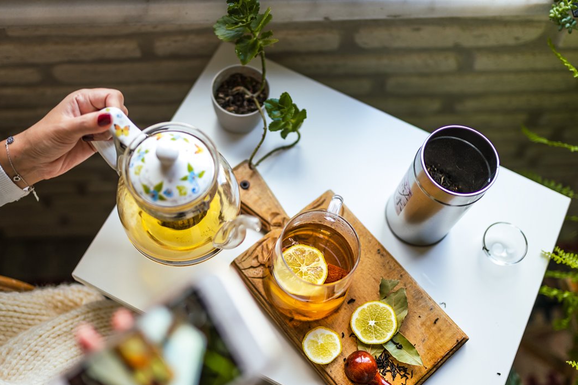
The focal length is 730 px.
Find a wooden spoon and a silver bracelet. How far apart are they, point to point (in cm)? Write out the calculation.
Wooden spoon: pixel (372, 377), depth ≈ 81.1 cm
Silver bracelet: pixel (16, 172), depth ≈ 86.6 cm
Gap in the image plane ≈ 47.2 cm
Depth gap = 86.6 - 81.1 = 5.5 cm
Total distance = sqrt(gap in the image plane^2 + depth gap^2) = sqrt(47.2^2 + 5.5^2) = 47.5 cm
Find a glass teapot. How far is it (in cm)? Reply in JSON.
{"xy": [174, 191], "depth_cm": 70.5}
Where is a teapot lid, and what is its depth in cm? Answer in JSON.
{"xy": [171, 168], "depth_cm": 70.3}
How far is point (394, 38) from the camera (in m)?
1.082
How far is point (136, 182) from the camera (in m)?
0.711
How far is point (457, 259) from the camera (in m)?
0.897
